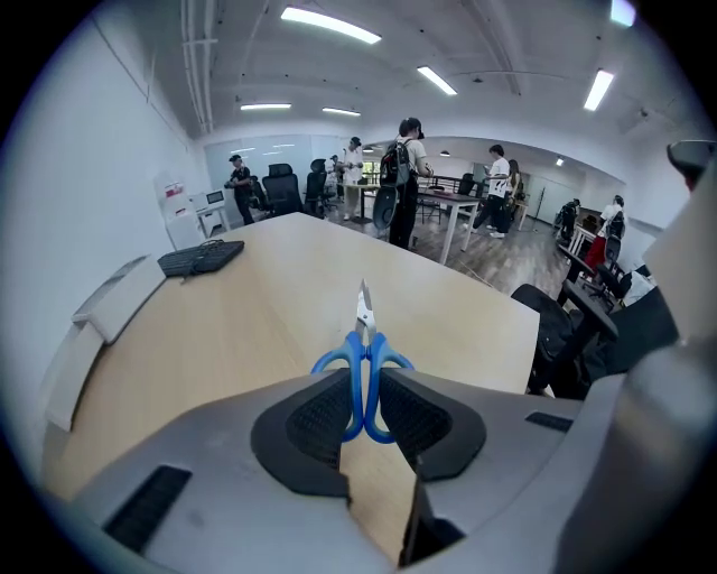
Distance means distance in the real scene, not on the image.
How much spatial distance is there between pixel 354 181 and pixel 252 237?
3129 mm

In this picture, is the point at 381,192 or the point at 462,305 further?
the point at 381,192

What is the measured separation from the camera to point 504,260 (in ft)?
6.400

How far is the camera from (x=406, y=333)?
20.0cm

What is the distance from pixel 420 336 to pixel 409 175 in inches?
65.04

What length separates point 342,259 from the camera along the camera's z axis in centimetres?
36.1

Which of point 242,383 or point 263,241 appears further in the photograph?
point 263,241

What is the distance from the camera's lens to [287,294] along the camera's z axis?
0.873ft

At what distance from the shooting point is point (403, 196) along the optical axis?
59.32 inches

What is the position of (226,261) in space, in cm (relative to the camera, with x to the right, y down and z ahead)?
(-34.3, -6.2, 35.9)

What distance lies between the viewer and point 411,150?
4.198ft

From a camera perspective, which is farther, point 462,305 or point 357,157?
point 357,157

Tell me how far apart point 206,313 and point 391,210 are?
1635mm

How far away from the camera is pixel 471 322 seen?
207 mm

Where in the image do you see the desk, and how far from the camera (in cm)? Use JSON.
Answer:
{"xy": [258, 303], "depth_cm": 24.6}

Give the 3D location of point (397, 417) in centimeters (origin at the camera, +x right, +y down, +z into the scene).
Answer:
(1.8, 7.1, 7.7)

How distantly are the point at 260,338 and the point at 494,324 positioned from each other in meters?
0.316

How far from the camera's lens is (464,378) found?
14.7cm

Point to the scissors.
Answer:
[364, 335]
